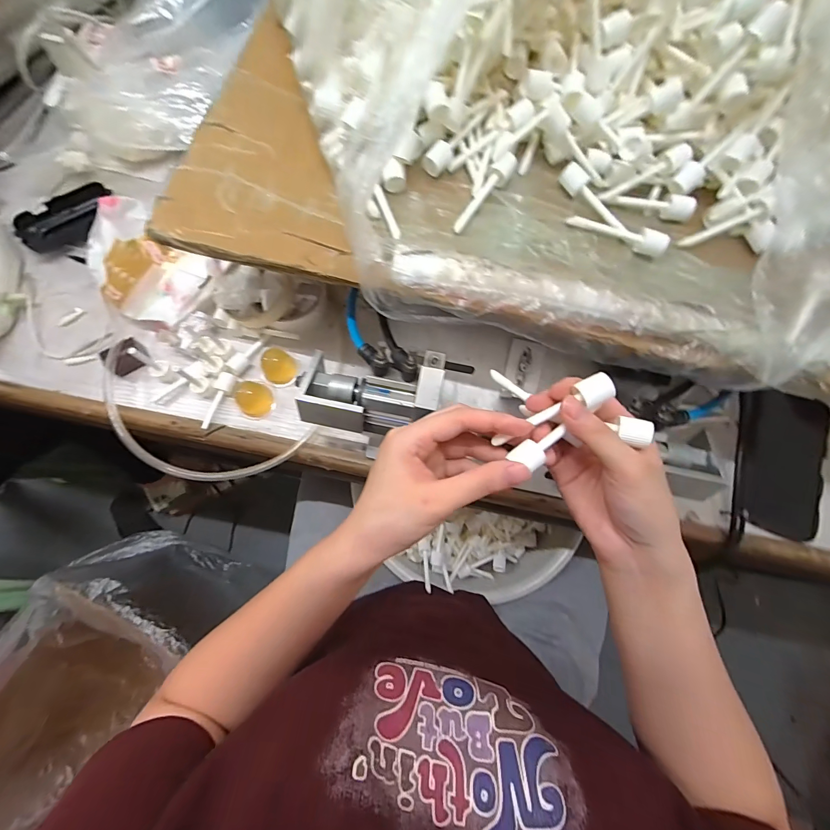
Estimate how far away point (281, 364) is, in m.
0.411
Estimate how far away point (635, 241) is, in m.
0.316
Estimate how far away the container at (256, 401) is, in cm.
42.3
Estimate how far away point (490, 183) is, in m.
0.312
